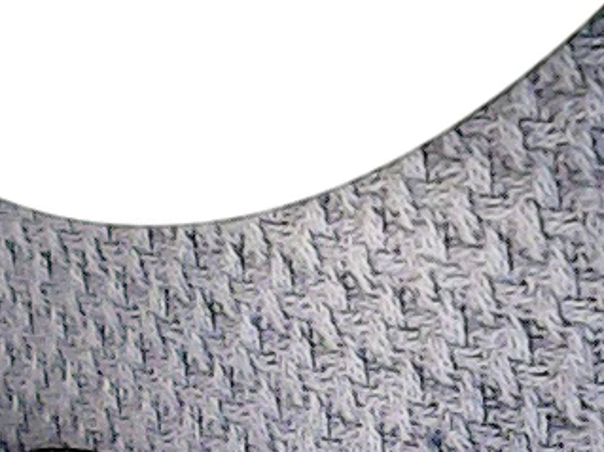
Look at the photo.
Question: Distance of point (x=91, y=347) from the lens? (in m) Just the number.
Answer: 0.193

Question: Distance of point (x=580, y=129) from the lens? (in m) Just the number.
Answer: 0.133

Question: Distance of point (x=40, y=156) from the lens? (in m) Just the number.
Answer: 0.158

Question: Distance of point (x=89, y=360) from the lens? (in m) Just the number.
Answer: 0.194

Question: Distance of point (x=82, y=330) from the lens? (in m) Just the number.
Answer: 0.194

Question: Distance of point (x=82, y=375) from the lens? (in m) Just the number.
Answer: 0.196

